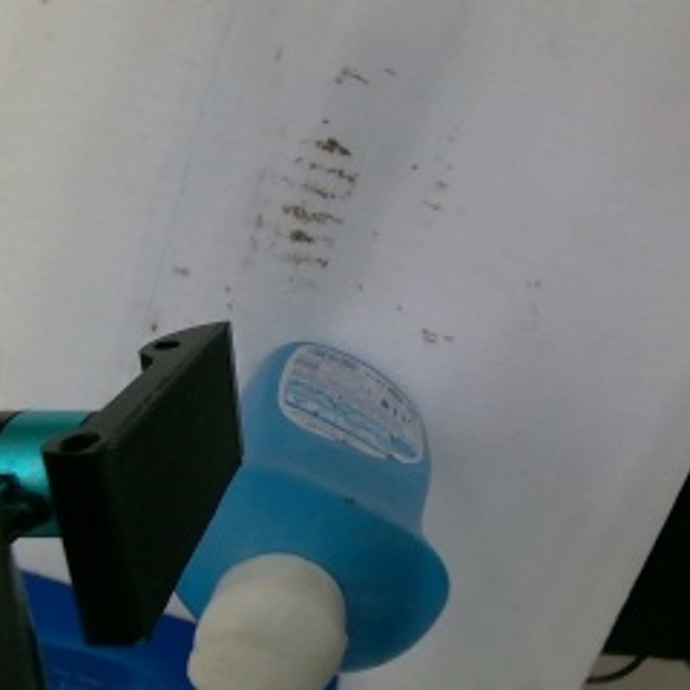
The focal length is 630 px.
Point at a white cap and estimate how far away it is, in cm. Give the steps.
Position in the image: (271, 625)
Opposite edges: (199, 622), (343, 622)
Apparent size = 343 - 199 = 144 px
True size ≈ 3.2 cm
Distance = focal length × true size / apparent size = 630 × 3.2 / 144 = 14.0 cm
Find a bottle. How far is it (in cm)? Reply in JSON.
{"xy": [314, 582], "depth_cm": 14.6}
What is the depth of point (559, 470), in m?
0.342
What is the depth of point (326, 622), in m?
0.140
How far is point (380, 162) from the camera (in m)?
0.301
